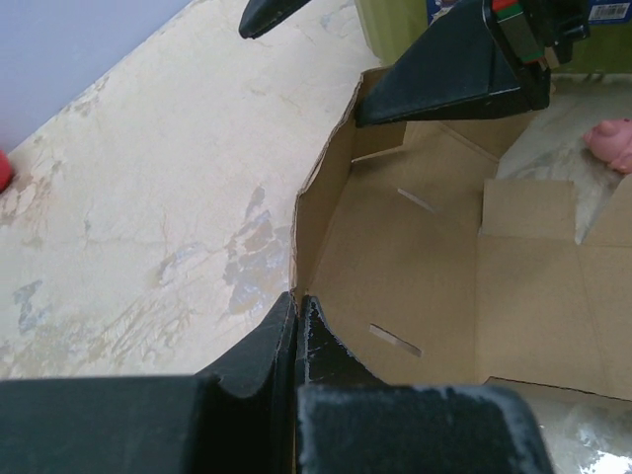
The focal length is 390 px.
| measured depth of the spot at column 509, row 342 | 22.0 centimetres |
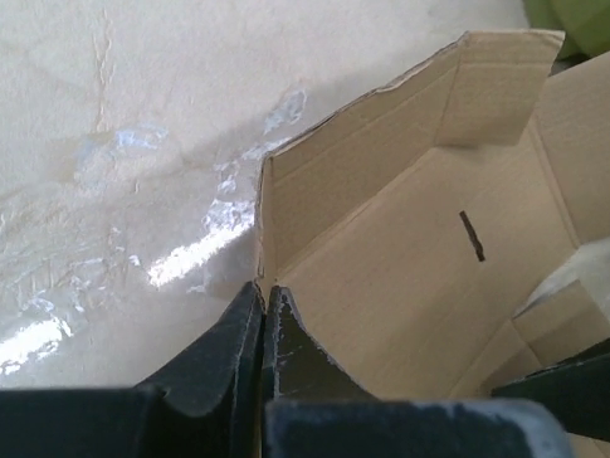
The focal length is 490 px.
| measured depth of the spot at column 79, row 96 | 22.5 centimetres |
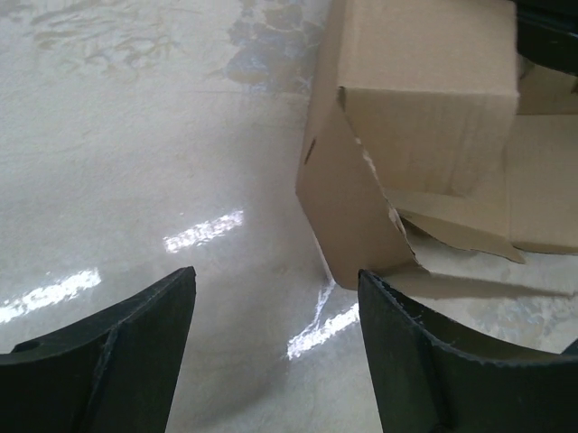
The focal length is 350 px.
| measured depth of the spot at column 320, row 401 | 19.2 centimetres |
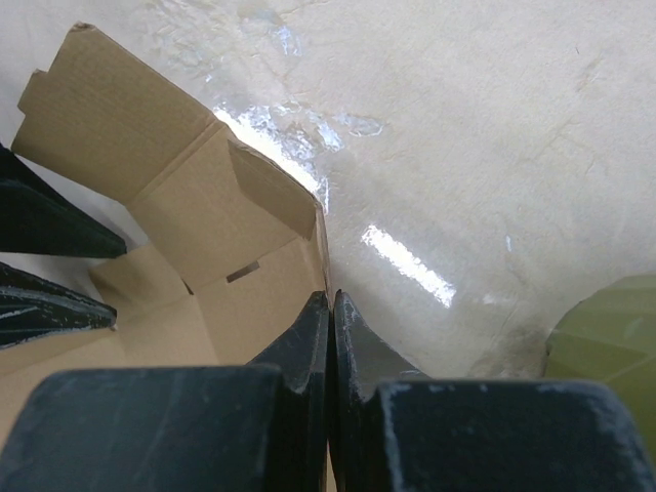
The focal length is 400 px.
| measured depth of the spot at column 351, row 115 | 25.6 centimetres |
